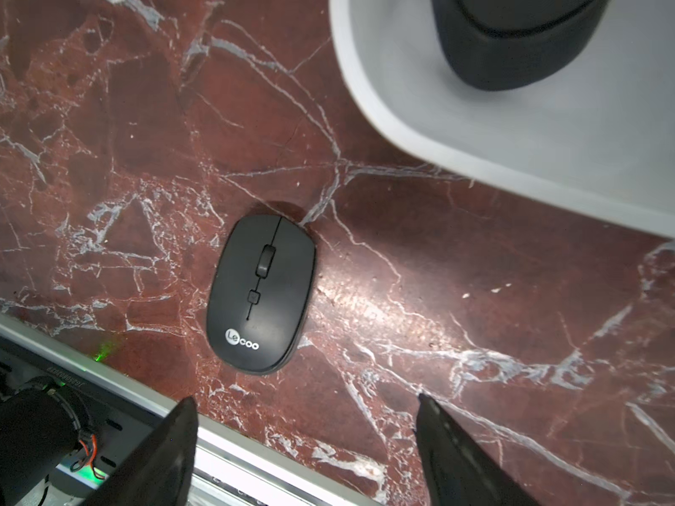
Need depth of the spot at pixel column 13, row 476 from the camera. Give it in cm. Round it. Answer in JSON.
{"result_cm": 17}

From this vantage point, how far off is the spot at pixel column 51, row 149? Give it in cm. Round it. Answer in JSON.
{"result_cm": 18}

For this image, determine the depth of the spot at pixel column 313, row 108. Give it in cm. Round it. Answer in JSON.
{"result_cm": 15}

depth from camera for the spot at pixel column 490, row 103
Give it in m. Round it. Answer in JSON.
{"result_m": 0.15}

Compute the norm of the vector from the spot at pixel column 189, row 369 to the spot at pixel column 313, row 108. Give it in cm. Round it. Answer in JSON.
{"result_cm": 19}

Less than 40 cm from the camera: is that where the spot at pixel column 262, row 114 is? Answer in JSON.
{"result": true}

